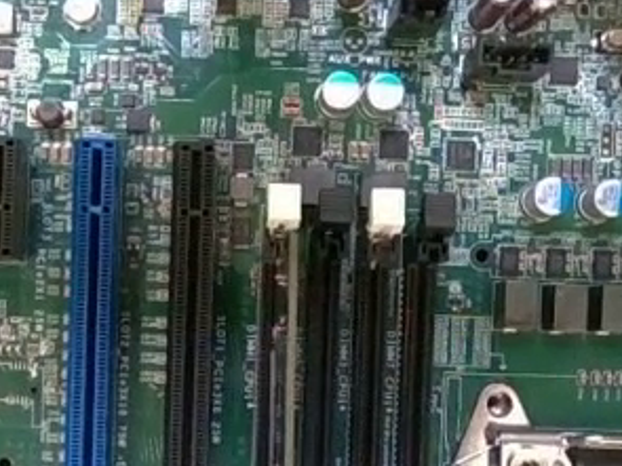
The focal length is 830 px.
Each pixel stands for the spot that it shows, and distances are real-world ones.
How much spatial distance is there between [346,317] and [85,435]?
6.1 cm

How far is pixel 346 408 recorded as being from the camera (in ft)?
0.585

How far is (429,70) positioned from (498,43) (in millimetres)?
15

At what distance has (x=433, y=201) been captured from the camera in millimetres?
169

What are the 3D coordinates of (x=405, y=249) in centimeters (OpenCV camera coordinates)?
(2.0, 0.4, 18.2)

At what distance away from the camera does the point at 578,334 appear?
0.614 ft

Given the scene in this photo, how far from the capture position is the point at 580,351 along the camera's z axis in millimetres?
187

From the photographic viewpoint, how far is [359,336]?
17.9 cm

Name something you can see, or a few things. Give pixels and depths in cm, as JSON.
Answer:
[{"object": "motherboard", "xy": [26, 420], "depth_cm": 17.2}, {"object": "ram", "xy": [281, 464], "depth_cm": 17.5}]

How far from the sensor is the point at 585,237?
0.190 m

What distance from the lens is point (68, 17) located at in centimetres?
18.2

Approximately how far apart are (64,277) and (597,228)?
117 mm

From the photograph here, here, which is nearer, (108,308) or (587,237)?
(108,308)

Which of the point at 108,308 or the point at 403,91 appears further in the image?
the point at 403,91

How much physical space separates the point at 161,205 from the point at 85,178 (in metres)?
0.018

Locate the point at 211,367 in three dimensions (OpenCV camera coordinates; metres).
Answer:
(-0.022, 0.029, 0.177)

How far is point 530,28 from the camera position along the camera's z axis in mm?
192
